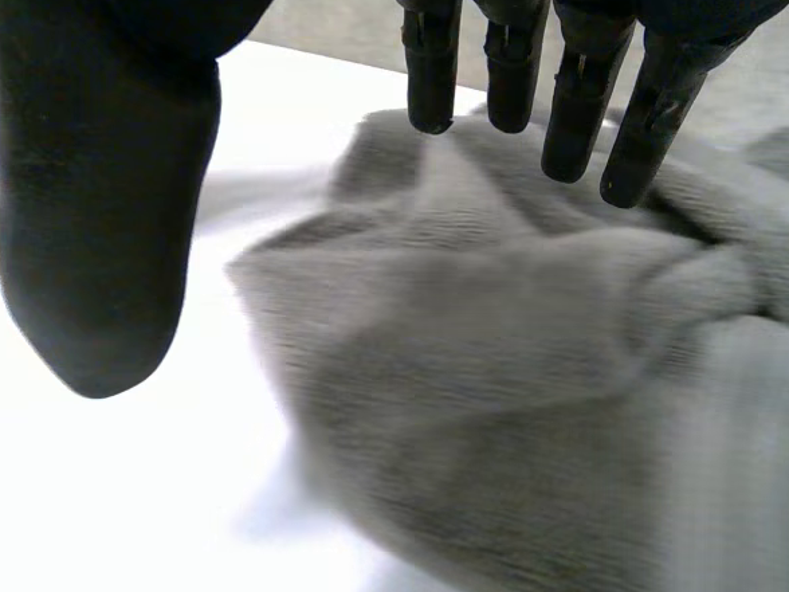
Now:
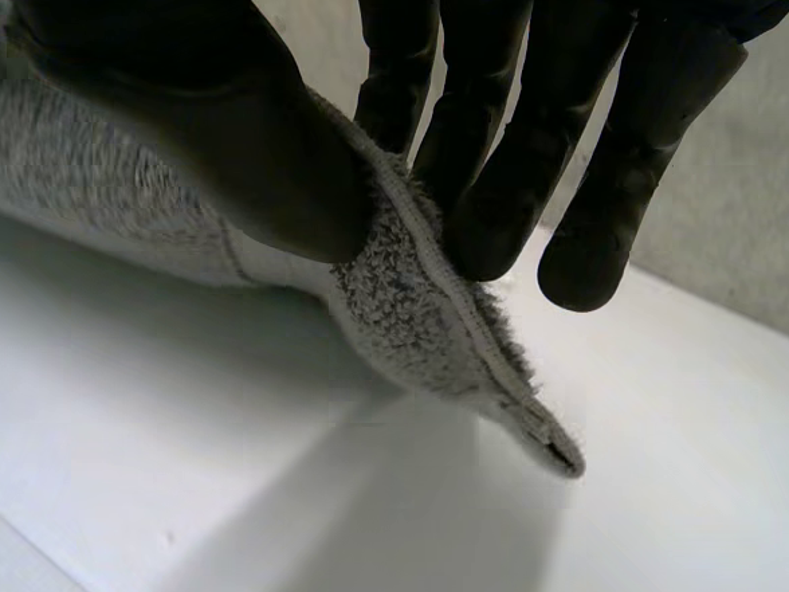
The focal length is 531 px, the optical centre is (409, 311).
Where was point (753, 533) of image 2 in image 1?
out of view
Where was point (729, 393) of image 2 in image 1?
out of view
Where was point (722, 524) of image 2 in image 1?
out of view
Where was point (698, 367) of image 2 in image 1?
out of view
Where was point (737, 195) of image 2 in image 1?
out of view
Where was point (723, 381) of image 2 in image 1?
out of view
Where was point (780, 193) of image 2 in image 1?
out of view
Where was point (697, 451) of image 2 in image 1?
out of view
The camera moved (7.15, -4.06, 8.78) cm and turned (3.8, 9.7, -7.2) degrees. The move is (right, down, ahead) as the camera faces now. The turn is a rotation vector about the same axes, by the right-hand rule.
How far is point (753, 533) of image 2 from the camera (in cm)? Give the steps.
Same point in image 1: out of view, so can't triangulate
Estimated depth ≈ 27.6 cm
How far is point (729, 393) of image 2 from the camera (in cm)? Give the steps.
Same point in image 1: out of view, so can't triangulate
Estimated depth ≈ 39.0 cm
